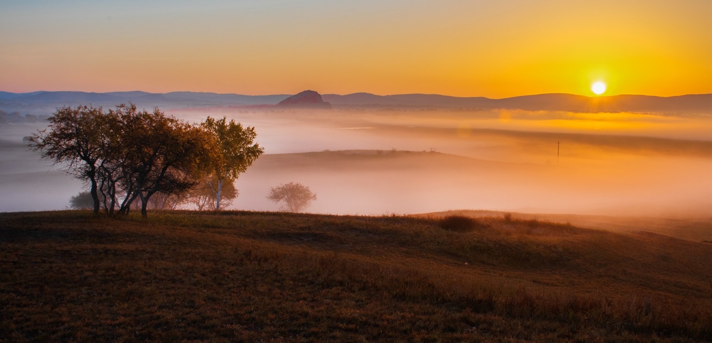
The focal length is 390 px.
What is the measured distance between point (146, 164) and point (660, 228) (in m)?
62.1

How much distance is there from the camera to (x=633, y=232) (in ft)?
132

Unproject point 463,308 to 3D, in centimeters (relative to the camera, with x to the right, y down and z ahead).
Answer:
(381, 485, 1378)

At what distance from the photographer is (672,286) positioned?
927 inches

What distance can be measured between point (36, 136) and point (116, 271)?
19756mm

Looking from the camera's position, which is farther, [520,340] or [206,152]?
[206,152]

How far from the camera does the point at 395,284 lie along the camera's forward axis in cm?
1602

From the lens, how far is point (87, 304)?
1238 cm

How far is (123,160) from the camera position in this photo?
99.1 feet

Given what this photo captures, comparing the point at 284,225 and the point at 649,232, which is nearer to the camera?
the point at 284,225

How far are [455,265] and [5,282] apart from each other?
72.3 ft

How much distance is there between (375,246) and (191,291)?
1558 cm

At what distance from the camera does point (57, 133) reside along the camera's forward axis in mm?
27953

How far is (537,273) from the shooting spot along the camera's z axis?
25.1 metres

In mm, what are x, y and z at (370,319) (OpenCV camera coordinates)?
(452, 4606, 12141)

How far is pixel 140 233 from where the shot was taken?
23594 millimetres

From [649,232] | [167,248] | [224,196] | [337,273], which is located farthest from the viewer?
[224,196]

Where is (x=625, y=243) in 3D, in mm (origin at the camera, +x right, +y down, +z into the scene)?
(22580, 5992, 32656)

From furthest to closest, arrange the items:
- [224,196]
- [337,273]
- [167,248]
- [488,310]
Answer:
1. [224,196]
2. [167,248]
3. [337,273]
4. [488,310]

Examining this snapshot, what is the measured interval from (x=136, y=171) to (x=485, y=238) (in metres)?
27.5

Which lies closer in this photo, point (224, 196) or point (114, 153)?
point (114, 153)

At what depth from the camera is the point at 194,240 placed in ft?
75.6

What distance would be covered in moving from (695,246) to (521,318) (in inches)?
1246
